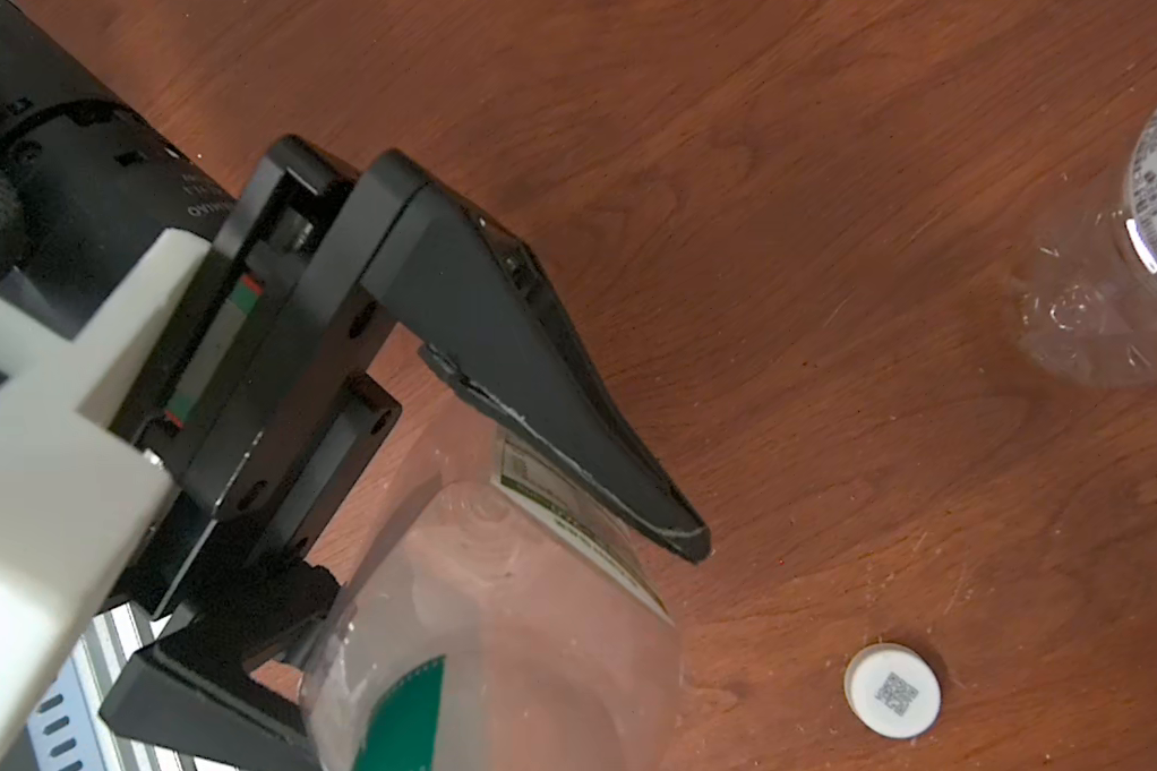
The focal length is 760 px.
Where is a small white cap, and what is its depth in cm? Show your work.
Location: (889, 677)
Opposite edges: (857, 714), (929, 666)
Apparent size = √((929 - 857)² + (714 - 666)²) = 87 px
Physical size ≈ 3.0 cm
Distance = focal length · physical size / apparent size = 760 · 3.0 / 87 = 26.2 cm
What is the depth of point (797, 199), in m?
0.306
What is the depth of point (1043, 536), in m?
0.276
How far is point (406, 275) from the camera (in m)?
0.127
